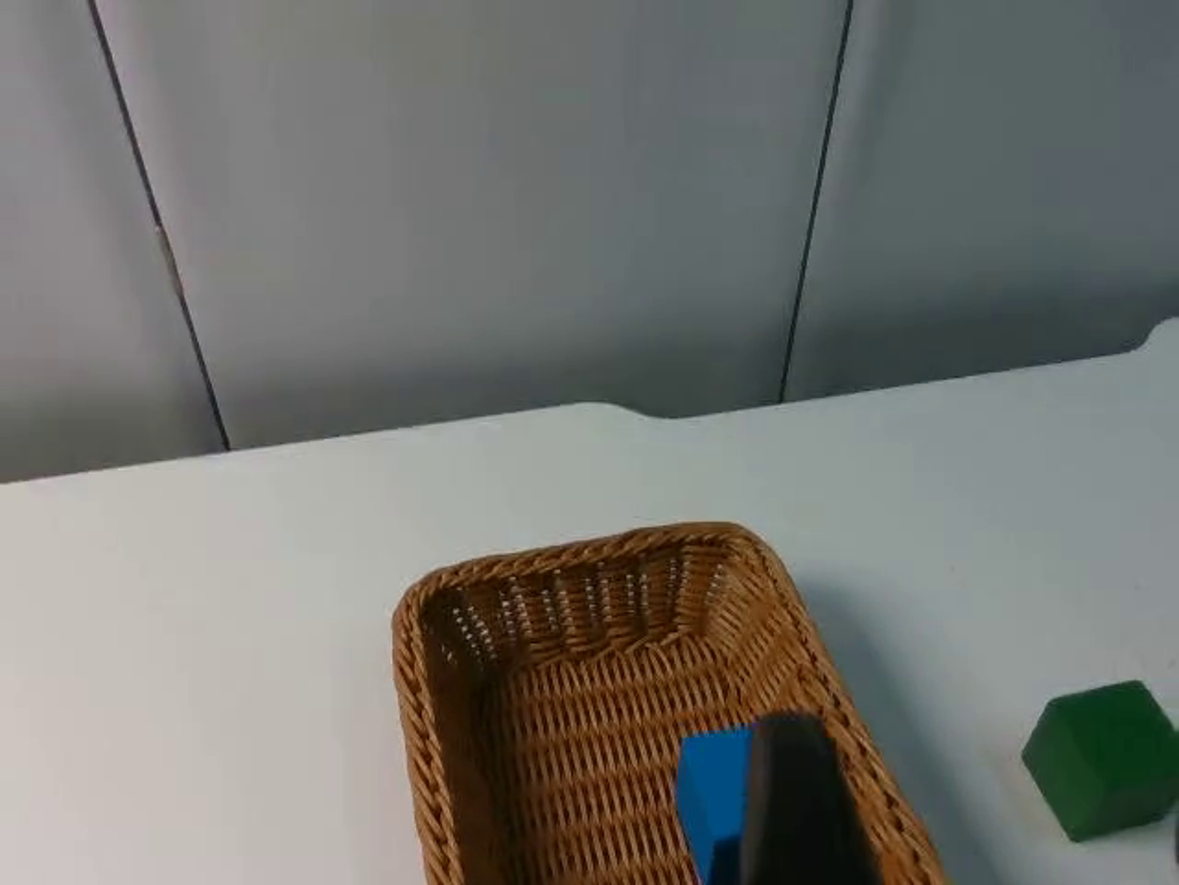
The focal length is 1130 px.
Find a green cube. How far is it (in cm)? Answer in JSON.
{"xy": [1106, 756], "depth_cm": 51.2}
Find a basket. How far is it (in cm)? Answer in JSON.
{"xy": [592, 554], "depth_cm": 58.0}
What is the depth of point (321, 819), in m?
0.543
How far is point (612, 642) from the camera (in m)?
0.604
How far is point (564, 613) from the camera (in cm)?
59.5
